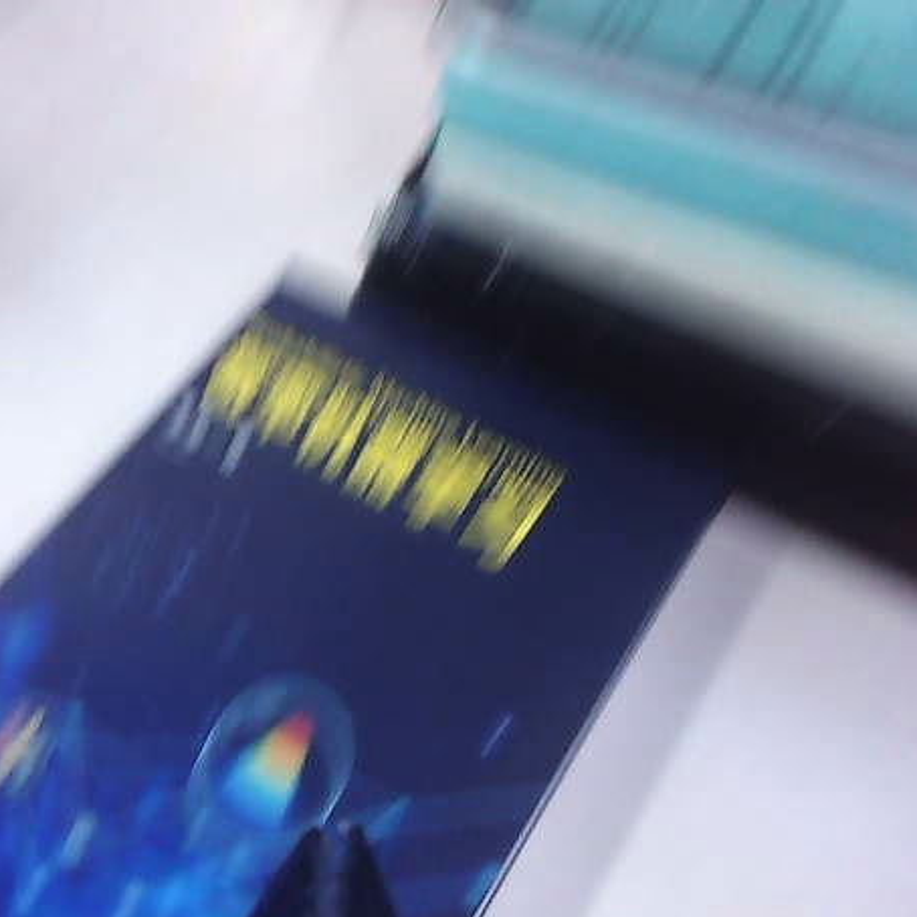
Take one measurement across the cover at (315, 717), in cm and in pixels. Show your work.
Physical size: about 19.3 cm
Endpoints: (81, 499), (494, 884)
Size in the image = sqrt((494 - 81)^2 + (884 - 499)^2) = 565 px
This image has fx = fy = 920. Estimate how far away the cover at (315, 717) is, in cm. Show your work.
Distance = focal length * physical size / size in the image = 920 * 19.3 / 565 = 31.4 cm
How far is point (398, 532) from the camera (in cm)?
31.4
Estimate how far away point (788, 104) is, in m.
0.276
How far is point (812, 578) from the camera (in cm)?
31.1
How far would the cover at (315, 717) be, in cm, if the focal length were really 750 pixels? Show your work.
Distance = focal length * physical size / size in the image = 750 * 19.3 / 565 = 25.6 cm
